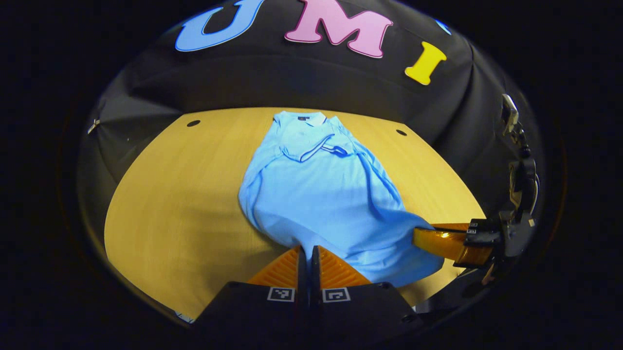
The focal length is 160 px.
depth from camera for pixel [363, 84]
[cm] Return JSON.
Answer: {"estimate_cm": 48.4}
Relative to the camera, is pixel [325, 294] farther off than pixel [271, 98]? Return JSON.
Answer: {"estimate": false}
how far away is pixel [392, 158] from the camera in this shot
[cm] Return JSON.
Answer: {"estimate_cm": 41.5}
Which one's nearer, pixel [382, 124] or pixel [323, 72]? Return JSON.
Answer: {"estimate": "pixel [323, 72]"}
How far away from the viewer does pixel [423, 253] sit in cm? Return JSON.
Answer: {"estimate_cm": 16.3}
